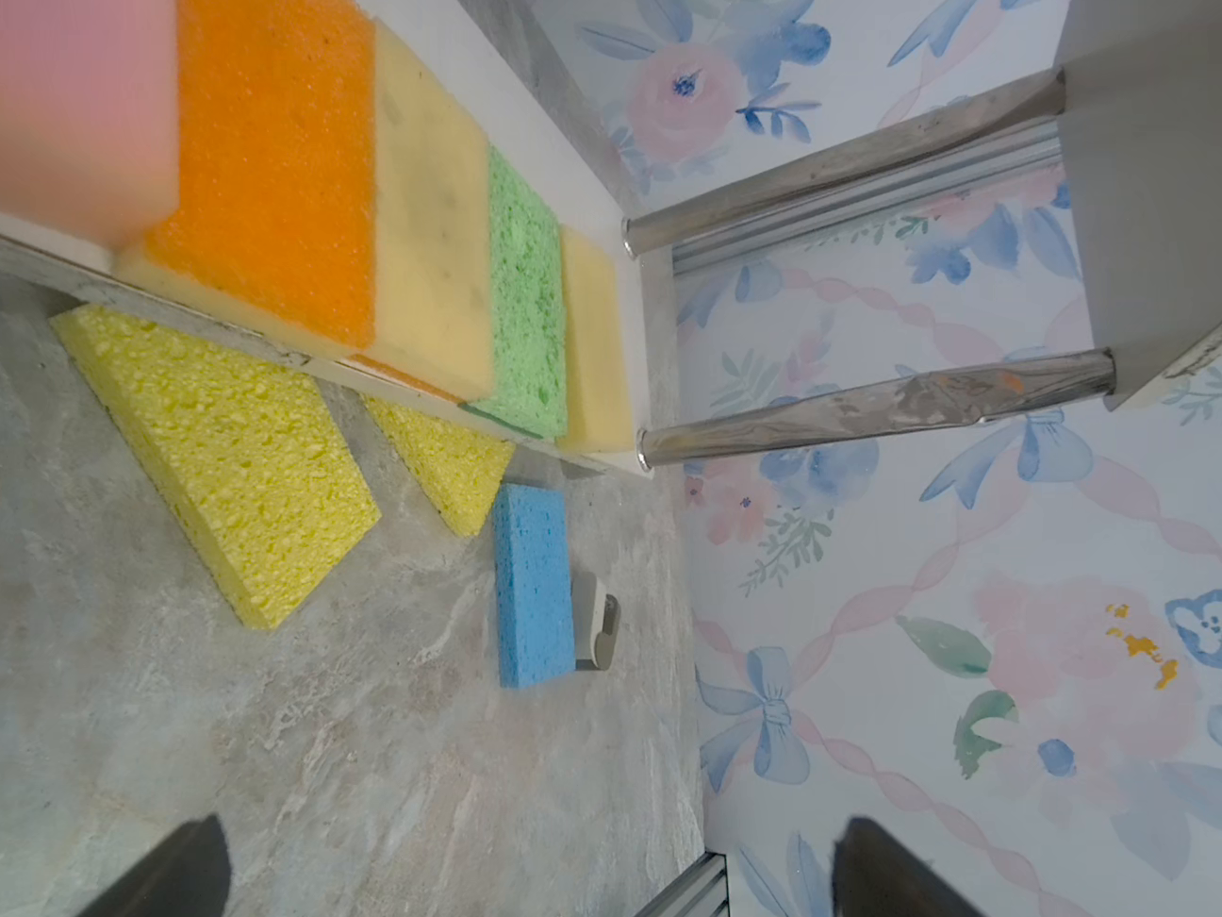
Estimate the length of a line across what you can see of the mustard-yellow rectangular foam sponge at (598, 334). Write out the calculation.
Actual size ≈ 12.2 cm
Opposite edges: (597, 451), (599, 248)
Size in the image = √((599 - 597)² + (451 - 248)²) = 203 px
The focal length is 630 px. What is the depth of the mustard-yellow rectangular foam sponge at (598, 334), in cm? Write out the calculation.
Depth = focal length × actual size / size in the image = 630 × 12.2 / 203 = 37.9 cm
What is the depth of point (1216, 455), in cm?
58.8
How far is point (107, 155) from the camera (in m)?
0.131
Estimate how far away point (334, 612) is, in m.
0.289
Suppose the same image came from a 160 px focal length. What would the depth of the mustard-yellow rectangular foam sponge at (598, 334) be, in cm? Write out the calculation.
Depth = focal length × actual size / size in the image = 160 × 12.2 / 203 = 9.6 cm
